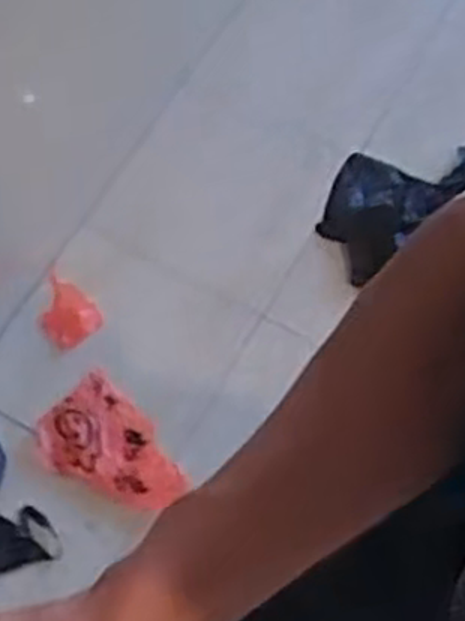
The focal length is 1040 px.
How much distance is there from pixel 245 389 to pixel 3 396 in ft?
1.07

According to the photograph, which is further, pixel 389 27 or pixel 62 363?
pixel 389 27

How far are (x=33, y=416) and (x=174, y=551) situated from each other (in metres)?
1.06

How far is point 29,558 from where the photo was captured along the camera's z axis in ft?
4.40

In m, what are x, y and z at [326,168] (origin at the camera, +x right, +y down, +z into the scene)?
(0.136, -0.208, 1.525)

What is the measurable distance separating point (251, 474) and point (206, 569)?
38mm

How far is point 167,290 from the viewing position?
147.9 cm

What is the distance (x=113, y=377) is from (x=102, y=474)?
0.13 m

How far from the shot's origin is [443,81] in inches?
60.64

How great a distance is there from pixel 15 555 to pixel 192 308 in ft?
1.33

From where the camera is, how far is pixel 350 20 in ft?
5.27

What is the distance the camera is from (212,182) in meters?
1.53

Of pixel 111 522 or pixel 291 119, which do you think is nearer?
pixel 111 522

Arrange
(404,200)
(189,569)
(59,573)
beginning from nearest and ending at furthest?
(189,569), (59,573), (404,200)

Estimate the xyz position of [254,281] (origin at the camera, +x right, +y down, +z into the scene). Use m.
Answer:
(0.030, -0.042, 1.474)

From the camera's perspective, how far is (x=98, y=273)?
1.49m

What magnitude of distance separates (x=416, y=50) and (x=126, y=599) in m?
1.33

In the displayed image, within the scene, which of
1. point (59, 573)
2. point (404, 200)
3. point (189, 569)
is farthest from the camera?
point (404, 200)

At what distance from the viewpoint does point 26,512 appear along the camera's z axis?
1342 mm

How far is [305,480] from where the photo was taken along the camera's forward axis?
401mm

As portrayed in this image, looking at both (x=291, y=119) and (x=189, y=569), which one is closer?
(x=189, y=569)

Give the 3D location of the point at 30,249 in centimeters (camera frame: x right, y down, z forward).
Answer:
(-29.2, -8.8, 149.4)

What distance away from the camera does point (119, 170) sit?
1.56m
